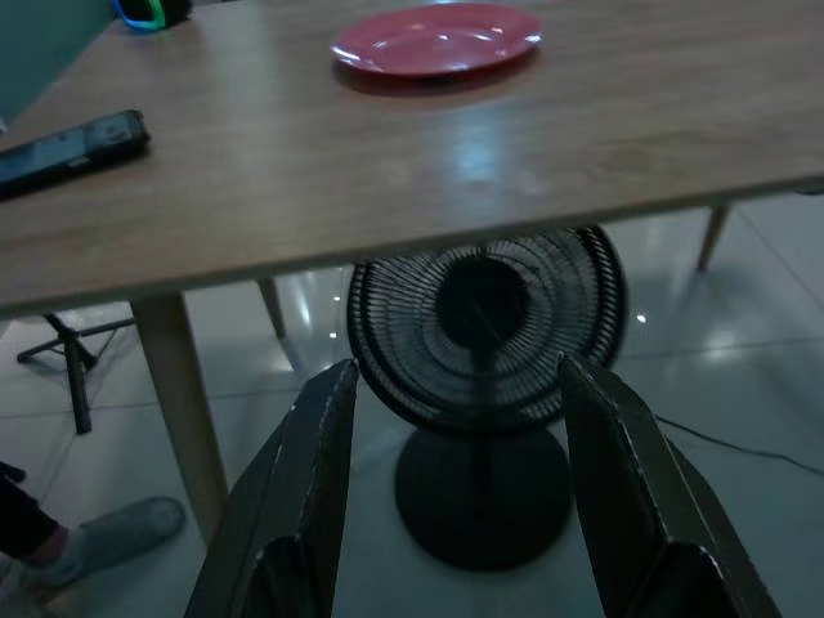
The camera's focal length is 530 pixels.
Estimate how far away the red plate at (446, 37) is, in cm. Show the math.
True span ≈ 19.0 cm
Opposite edges: (333, 53), (540, 25)
Span in pixels = √((540 - 333)² + (53 - 25)²) = 209 px
Depth = focal length · true span / span in pixels = 530 · 19.0 / 209 = 48.2 cm
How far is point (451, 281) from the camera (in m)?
0.607
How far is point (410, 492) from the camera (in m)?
0.904
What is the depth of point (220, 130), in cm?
42.8
